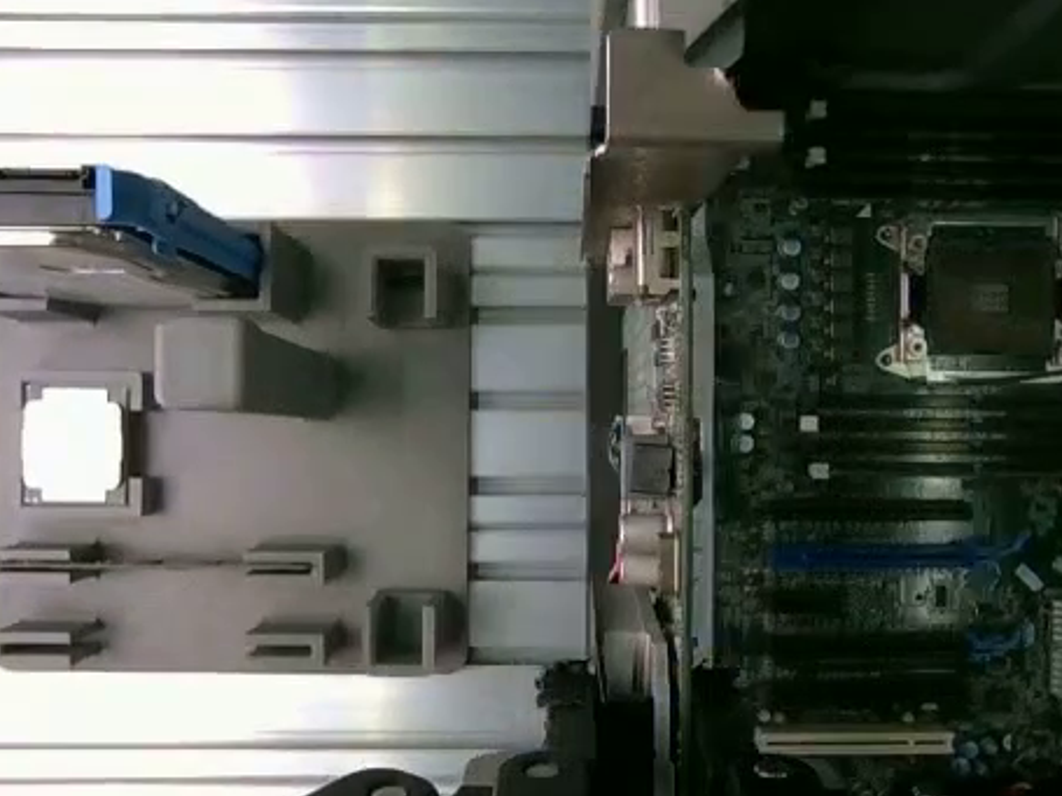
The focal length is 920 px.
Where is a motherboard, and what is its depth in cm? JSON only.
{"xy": [1007, 510], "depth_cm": 41.3}
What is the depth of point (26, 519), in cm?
41.6
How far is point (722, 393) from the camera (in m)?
0.411
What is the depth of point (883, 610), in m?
0.413
